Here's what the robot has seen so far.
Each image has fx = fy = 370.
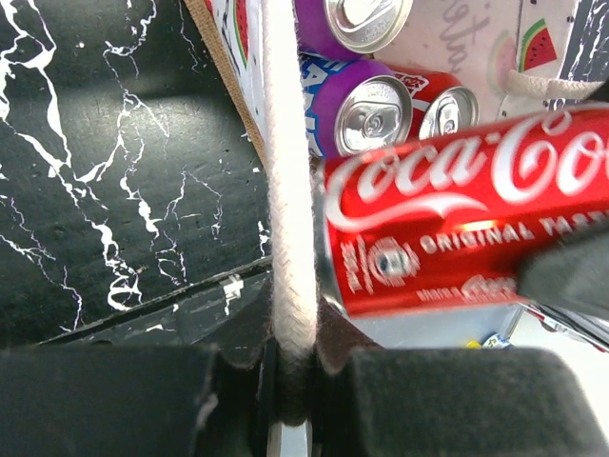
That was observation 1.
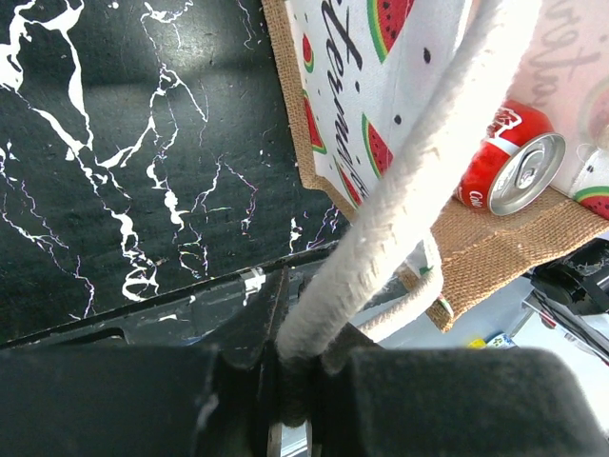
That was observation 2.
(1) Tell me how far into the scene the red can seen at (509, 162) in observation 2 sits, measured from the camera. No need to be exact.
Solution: About 0.20 meters
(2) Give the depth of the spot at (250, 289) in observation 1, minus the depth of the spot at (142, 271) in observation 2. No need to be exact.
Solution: 0.11 meters
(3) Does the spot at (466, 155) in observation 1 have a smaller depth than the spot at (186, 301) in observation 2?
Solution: Yes
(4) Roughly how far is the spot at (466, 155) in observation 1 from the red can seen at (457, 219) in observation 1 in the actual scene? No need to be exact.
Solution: About 0.02 meters
